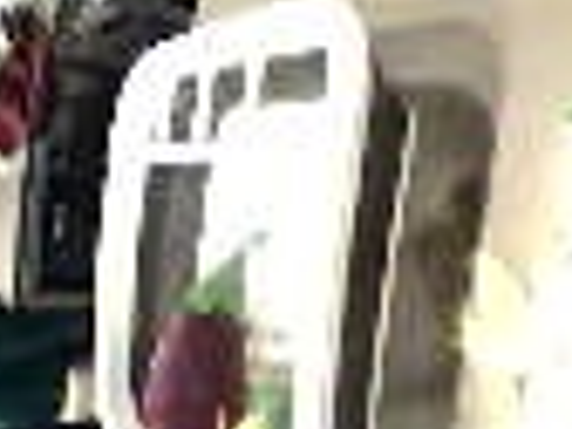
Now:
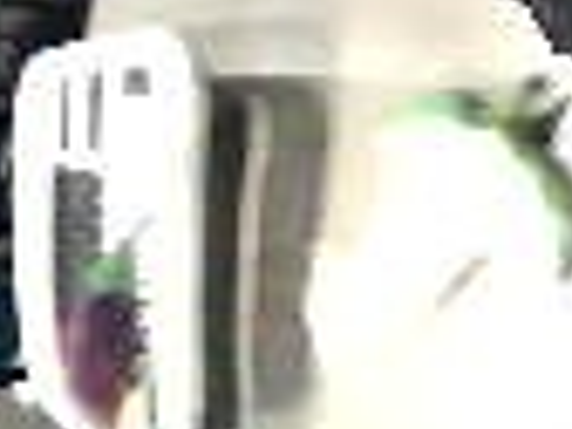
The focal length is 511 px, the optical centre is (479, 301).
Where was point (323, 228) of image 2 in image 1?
[481, 239]
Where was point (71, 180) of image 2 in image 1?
[172, 182]
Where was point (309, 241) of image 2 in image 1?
[465, 255]
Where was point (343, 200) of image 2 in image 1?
[509, 207]
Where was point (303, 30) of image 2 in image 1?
[461, 31]
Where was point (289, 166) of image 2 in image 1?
[439, 175]
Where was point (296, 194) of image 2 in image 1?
[447, 203]
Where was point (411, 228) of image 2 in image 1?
out of view
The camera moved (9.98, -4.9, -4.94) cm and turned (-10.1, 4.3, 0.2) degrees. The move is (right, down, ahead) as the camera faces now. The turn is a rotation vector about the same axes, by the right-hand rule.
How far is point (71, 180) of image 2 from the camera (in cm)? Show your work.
Match in image 1: (172, 182)
Lens distortion: too large to triangulate
Estimated depth ≈ 45.3 cm
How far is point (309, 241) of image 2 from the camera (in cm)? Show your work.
Match in image 1: (465, 255)
Lens distortion: small
Without the rotation = (465, 255) rotated by (10.1, -4.3, -0.2) degrees = (425, 161)
Shift in x = 425 - 309 = 116 px
Pixels from centre = 425 - 479 = -54 px
Depth = (focal length · move right - pixels from centre · move ahead) / shift = (511 · 9.98 - (-54) · (-4.94)) / 116 = (5099.78 - 266.76) / 116 = 4833.02 / 116 = 41.7 cm
